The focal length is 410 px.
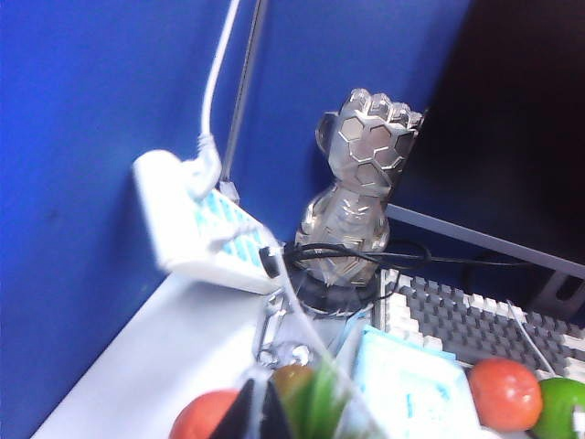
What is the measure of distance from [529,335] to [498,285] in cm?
10.3

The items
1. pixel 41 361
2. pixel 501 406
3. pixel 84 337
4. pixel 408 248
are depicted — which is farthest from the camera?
pixel 408 248

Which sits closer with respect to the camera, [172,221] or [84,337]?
[172,221]

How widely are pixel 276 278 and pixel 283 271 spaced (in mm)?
24

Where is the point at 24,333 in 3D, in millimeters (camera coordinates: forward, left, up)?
(272, 181, -74)

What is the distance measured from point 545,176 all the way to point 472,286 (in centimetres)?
27.7

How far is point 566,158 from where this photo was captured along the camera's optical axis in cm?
41.7

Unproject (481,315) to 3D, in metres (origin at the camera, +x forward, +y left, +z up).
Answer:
(0.571, -0.248, -0.130)

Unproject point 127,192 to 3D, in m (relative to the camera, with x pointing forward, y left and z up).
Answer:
(0.345, 0.143, 0.023)

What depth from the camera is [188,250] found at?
1.039ft

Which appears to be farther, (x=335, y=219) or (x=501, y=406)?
(x=335, y=219)

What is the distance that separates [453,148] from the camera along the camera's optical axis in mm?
427

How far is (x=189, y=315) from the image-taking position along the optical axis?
48.8 cm

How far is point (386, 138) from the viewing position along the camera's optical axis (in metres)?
0.463

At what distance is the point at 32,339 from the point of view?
0.286 m

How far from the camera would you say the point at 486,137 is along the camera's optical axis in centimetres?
41.7

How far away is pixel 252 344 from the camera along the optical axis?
475 mm

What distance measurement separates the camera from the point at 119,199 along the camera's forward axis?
0.336m

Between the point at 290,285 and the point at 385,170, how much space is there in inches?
7.79

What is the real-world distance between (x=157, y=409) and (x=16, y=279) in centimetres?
19.2

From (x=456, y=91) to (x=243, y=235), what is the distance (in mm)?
261

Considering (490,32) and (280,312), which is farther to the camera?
(280,312)

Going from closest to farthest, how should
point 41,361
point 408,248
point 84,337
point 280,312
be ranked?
point 41,361
point 84,337
point 280,312
point 408,248
